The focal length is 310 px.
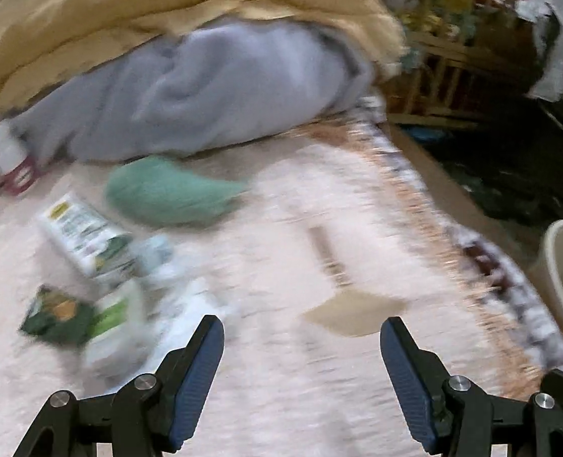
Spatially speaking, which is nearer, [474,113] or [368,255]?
[368,255]

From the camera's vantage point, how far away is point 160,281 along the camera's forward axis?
0.215 metres

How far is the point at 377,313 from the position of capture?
0.208m

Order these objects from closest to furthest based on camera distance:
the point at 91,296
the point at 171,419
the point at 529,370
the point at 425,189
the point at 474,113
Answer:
the point at 171,419 < the point at 529,370 < the point at 91,296 < the point at 425,189 < the point at 474,113

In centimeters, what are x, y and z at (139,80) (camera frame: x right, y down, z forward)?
(-14.8, -15.5, 27.2)

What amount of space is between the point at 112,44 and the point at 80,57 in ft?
0.137

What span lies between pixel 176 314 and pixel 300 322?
8.6cm

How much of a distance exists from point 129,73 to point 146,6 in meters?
0.082

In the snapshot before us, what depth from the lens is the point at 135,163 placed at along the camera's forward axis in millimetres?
269

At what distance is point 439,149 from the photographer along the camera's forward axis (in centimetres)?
109.9

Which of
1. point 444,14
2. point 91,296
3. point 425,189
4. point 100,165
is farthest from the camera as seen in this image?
point 444,14

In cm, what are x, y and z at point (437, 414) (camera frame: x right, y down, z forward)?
(3.9, 4.7, 6.1)

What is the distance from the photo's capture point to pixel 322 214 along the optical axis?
0.901 feet

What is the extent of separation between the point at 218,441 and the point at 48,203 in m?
0.316

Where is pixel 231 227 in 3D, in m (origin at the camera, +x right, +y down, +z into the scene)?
(-0.044, -0.001, 0.273)

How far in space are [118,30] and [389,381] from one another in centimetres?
42.6

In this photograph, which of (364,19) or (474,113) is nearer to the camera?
(364,19)

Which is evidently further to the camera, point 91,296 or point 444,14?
point 444,14

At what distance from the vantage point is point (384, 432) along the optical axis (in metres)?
0.146

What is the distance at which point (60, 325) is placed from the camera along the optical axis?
18.3cm

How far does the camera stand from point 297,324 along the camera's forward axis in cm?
20.9

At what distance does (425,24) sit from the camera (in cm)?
74.1

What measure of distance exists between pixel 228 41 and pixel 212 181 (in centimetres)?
13.3
